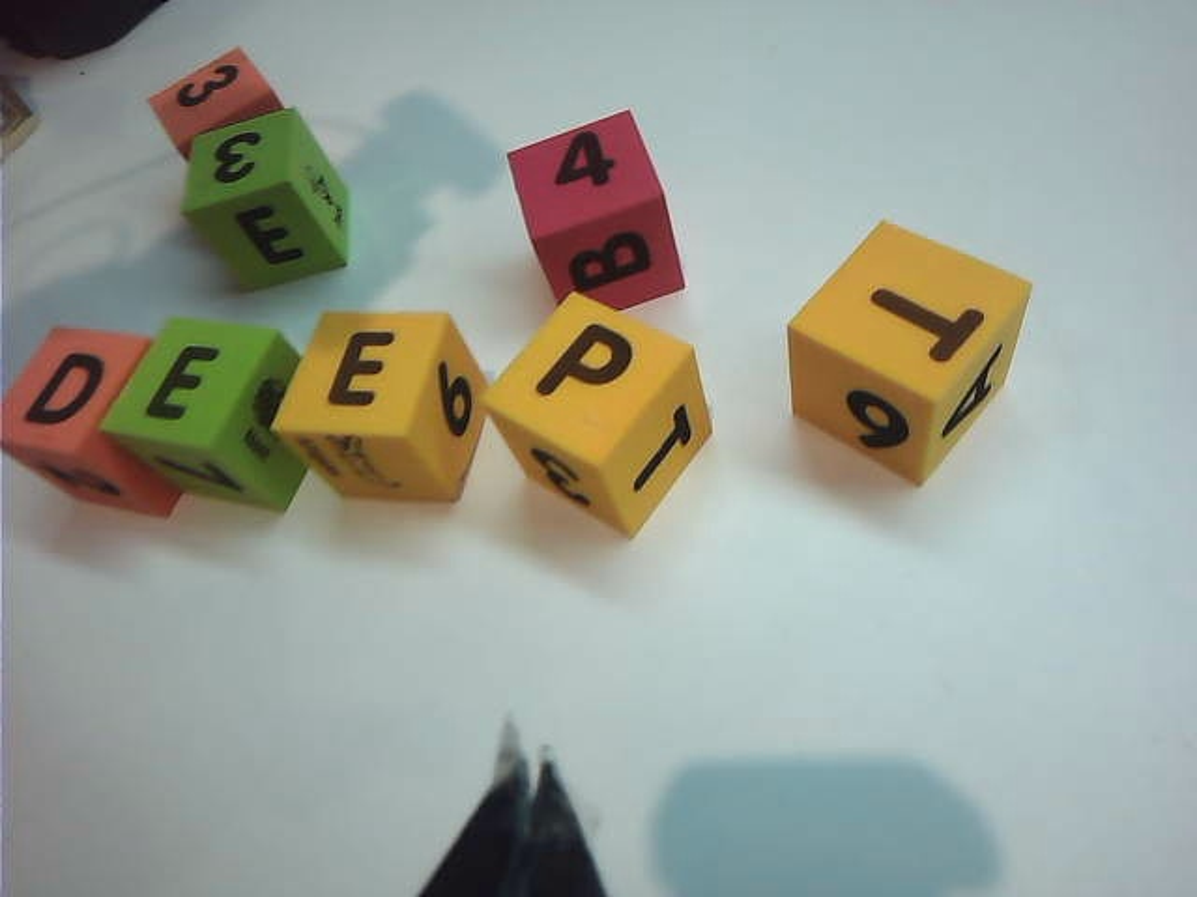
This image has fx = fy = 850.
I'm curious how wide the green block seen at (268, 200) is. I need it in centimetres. The green block seen at (268, 200): about 7.2 centimetres.
